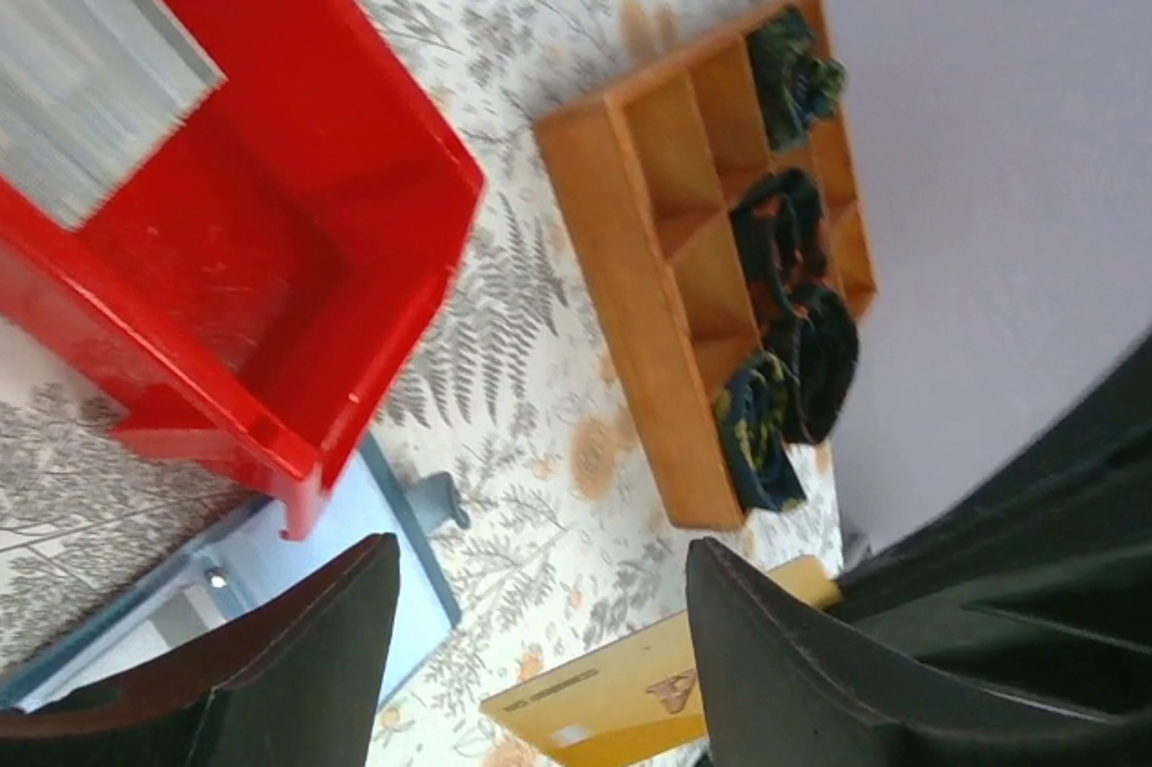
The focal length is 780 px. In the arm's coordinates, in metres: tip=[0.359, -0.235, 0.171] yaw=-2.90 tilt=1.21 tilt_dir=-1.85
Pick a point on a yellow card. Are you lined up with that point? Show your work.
Yellow card: pixel (625, 702)
Where the gripper would land, going straight down: (146, 523)
Offset right in the picture ≈ 0.046 m
Offset up in the picture ≈ -0.041 m
Picture right, in the arm's axes = (cos(yaw), sin(yaw)) = (cos(-2.90), sin(-2.90)) = (-0.971, -0.239)
Picture up, in the arm's axes = (-sin(yaw), cos(yaw)) = (0.239, -0.971)
Move = offset right × picture right + offset up × picture up = 0.046 × (-0.971, -0.239) + (-0.041) × (0.239, -0.971) = (-0.054, 0.029) m
Goal = tip + move = (0.359, -0.235) + (-0.054, 0.029) = (0.305, -0.206) m
Length of the move = √((-0.054)² + 0.029²) = 0.061 m
Lined up (within 0.02 m)? 0.061 ≥ 0.02, so no
